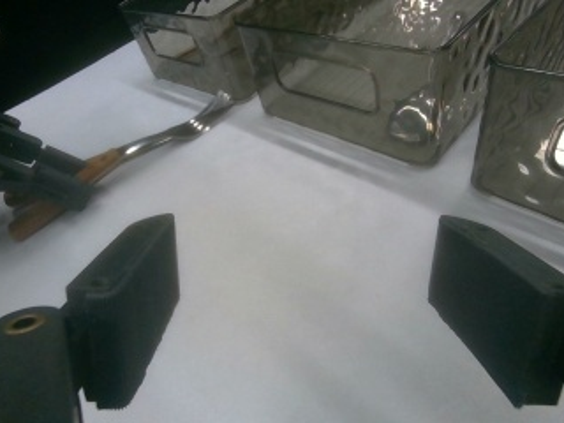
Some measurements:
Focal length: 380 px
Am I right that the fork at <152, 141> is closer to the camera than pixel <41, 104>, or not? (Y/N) Y
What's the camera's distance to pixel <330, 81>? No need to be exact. It's about 24 cm away.
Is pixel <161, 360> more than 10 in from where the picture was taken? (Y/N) N
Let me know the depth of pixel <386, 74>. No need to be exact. 21 cm, roughly.
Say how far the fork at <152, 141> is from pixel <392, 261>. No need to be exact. Roughly 22 cm in a straight line.
